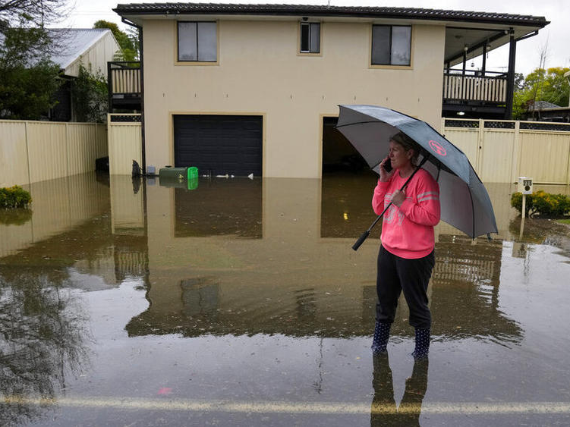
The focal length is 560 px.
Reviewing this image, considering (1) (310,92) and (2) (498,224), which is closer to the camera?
(2) (498,224)

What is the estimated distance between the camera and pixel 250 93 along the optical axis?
19.7 m

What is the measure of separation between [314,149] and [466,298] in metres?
14.0

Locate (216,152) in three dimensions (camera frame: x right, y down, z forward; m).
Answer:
(-2.45, -2.21, 20.33)

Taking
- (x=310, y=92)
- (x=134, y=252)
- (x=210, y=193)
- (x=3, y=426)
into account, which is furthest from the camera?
(x=310, y=92)

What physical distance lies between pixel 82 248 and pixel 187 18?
13075 mm

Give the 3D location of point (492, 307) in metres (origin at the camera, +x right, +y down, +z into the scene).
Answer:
(2.21, 1.00, 5.93)

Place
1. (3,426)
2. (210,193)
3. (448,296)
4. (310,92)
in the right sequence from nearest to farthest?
(3,426) < (448,296) < (210,193) < (310,92)

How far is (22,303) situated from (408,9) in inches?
652

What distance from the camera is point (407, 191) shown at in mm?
4205

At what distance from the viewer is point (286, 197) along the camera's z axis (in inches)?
582

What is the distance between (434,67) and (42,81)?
43.0 feet

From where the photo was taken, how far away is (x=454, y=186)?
14.6 feet

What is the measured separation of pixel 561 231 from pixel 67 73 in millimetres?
20495

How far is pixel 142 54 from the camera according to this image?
65.3 feet

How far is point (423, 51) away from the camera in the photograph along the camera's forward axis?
19370 millimetres

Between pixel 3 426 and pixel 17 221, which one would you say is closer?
pixel 3 426

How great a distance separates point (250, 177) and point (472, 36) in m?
10.2

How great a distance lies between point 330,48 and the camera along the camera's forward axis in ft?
63.6

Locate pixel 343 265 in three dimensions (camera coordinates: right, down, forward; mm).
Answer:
(800, 704, 7678)

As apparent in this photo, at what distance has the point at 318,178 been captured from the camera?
65.1 ft

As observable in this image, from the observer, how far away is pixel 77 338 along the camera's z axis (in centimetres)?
496

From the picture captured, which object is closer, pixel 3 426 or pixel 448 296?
pixel 3 426
